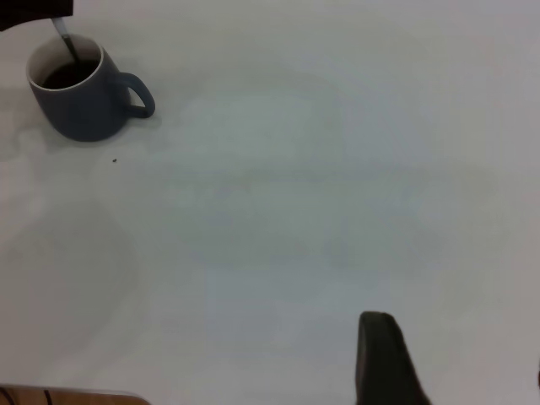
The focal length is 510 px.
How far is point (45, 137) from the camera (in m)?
0.60
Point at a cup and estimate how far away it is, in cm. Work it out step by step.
Position in the image: (89, 110)
Endpoints: (41, 108), (118, 69)
Apparent size = √((118 - 41)² + (108 - 69)²) = 86 px
Physical size ≈ 9.2 cm
Distance = focal length · physical size / apparent size = 510 · 9.2 / 86 = 54.6 cm
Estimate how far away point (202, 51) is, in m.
0.67
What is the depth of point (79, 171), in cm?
57.8
